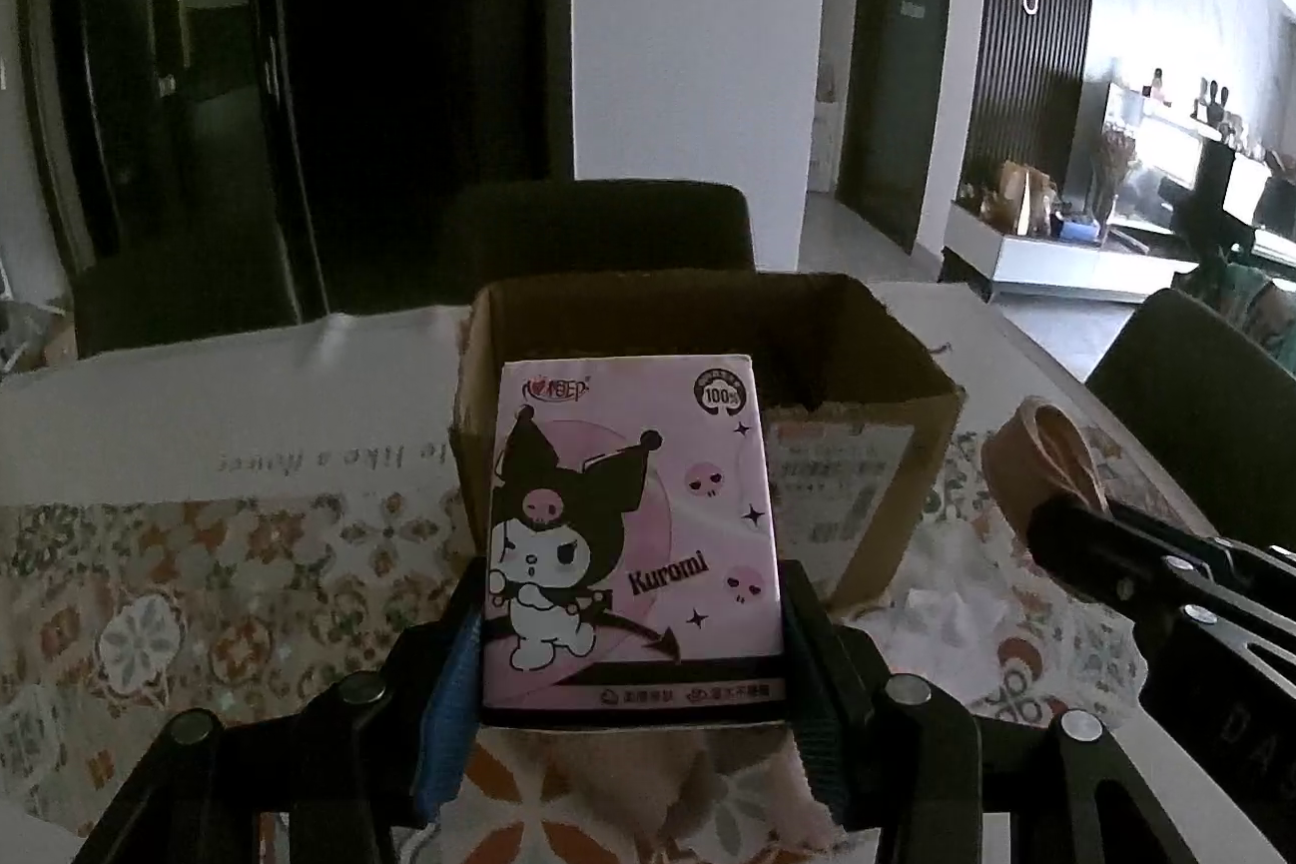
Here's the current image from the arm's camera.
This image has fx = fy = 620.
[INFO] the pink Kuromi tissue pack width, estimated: 5.1cm
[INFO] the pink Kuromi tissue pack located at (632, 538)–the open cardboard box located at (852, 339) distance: 30.8cm
